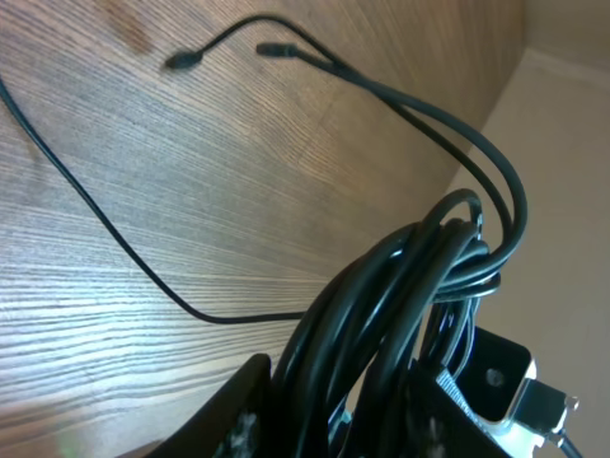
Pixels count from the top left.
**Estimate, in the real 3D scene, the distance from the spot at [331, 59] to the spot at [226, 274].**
about 21.3 centimeters

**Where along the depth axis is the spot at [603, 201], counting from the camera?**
about 64.6 centimeters

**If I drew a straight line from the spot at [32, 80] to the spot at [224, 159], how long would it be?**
about 13.5 centimeters

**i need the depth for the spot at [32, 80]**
about 20.5 centimeters

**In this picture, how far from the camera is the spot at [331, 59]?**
about 34.8 centimeters

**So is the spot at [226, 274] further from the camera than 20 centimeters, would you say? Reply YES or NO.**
YES

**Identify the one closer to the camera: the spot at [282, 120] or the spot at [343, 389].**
the spot at [343, 389]

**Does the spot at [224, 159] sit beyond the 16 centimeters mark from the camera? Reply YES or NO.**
YES

